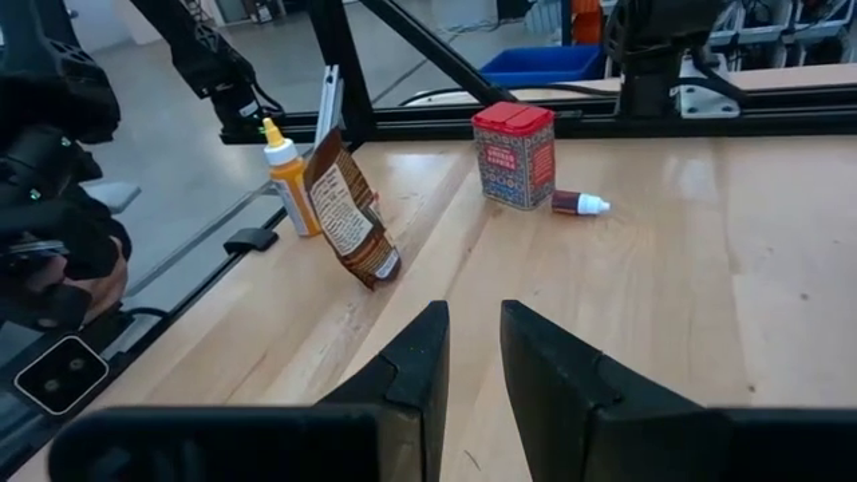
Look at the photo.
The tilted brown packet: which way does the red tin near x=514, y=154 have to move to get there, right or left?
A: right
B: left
B
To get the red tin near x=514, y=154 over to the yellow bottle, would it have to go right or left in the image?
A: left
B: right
A
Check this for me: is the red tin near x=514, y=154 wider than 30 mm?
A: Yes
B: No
A
